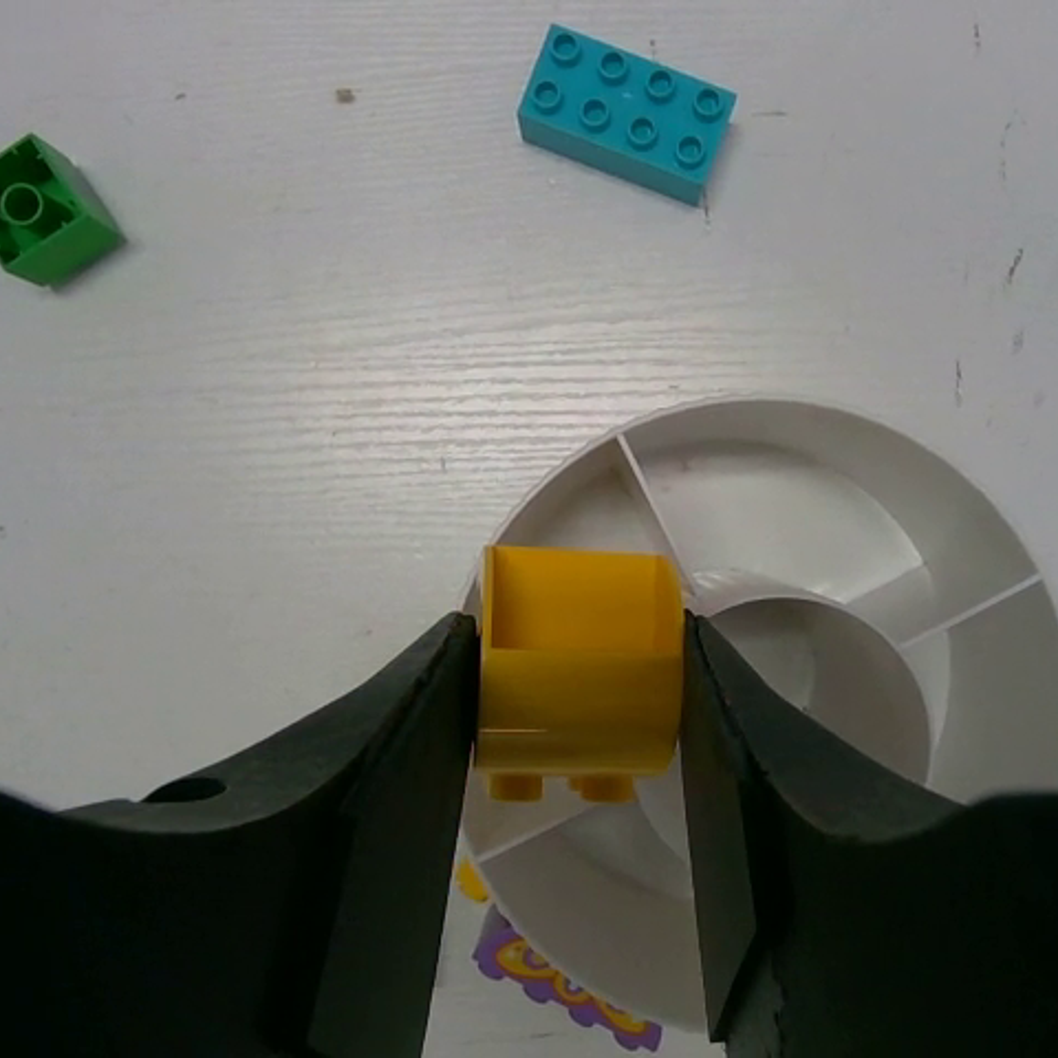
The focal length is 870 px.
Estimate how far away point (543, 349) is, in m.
0.291
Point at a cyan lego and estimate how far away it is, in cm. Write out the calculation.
Pixel: (607, 109)
Edge pixels: (531, 79), (717, 150)
Size in the image = √((717 - 531)² + (150 - 79)²) = 199 px
Physical size ≈ 6.2 cm
Depth = focal length × physical size / size in the image = 870 × 6.2 / 199 = 27.1 cm
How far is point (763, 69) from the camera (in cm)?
29.1
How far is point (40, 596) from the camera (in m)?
0.291
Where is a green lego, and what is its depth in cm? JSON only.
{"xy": [29, 203], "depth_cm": 27.5}
